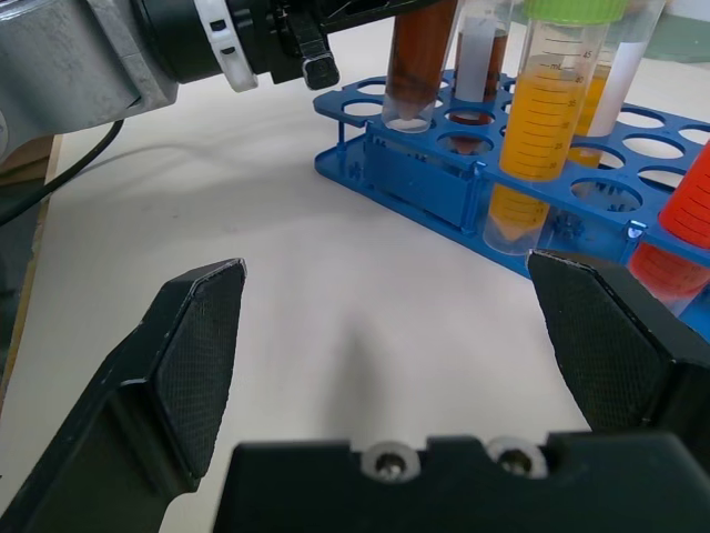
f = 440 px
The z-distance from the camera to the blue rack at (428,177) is 21.7 cm.
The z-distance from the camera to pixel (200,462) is 7.1 cm.
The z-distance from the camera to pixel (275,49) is 17.4 cm.
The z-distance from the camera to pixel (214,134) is 32.2 cm.
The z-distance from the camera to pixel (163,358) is 6.4 cm.
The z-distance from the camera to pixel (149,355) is 6.3 cm.
